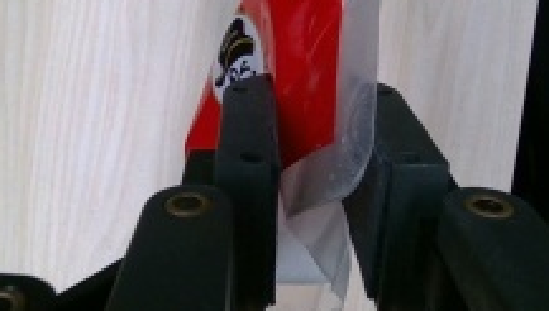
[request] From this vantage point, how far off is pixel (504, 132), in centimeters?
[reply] 34.7cm
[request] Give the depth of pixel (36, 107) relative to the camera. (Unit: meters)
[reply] 0.383m
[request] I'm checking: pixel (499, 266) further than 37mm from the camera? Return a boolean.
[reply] true
